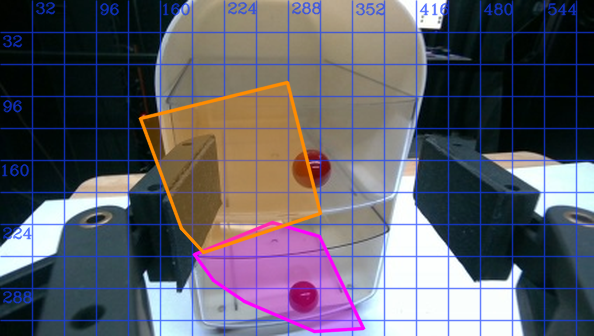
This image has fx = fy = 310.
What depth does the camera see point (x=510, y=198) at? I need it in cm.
7 cm, roughly.
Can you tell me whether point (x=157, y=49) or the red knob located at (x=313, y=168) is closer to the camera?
The red knob located at (x=313, y=168) is nearer.
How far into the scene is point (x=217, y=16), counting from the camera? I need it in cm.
Point (x=217, y=16) sits about 25 cm away.
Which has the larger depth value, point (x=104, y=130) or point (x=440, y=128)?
Point (x=440, y=128), it's more distant.
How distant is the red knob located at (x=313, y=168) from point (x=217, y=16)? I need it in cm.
I get 19 cm.
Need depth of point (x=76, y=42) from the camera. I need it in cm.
I'd estimate 107 cm.
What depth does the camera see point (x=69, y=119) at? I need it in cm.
The depth is 116 cm.
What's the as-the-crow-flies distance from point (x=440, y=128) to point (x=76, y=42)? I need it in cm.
Just about 257 cm.
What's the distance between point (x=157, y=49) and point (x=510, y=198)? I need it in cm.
Just about 200 cm.
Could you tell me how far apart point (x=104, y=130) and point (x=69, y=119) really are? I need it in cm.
It comes to 13 cm.
